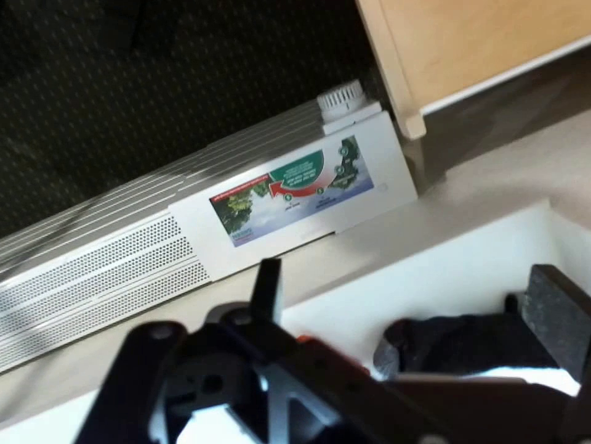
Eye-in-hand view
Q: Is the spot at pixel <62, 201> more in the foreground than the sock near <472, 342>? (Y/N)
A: N
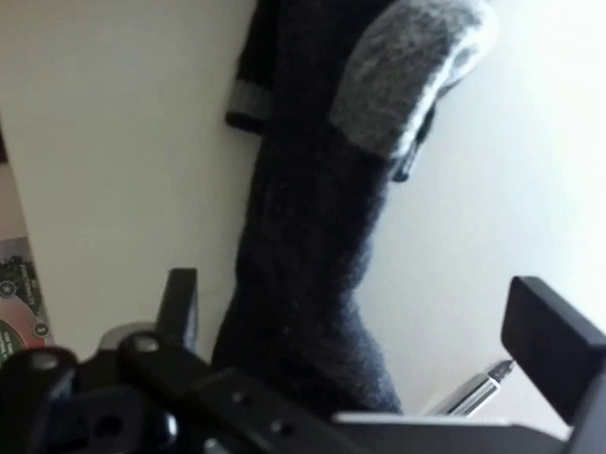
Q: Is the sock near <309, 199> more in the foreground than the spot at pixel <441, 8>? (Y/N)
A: N
